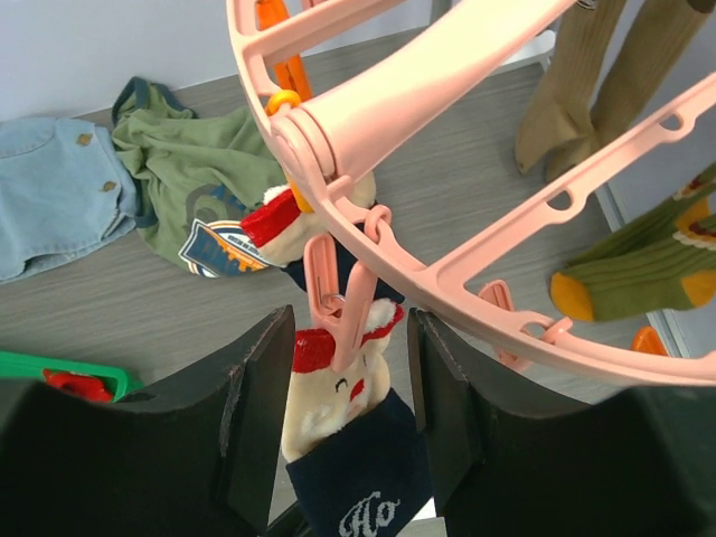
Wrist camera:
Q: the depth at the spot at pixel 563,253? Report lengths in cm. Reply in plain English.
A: From the viewpoint of this photo, the spot at pixel 563,253 is 55.0 centimetres away.
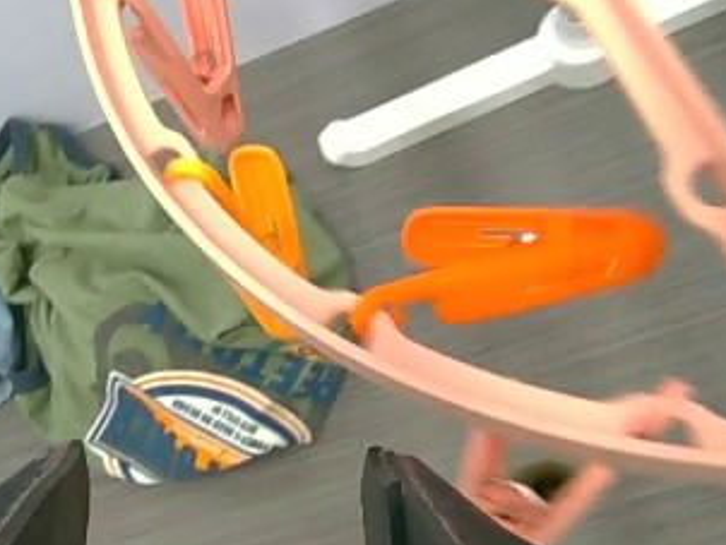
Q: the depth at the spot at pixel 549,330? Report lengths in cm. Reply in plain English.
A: From the viewpoint of this photo, the spot at pixel 549,330 is 59.3 centimetres away.
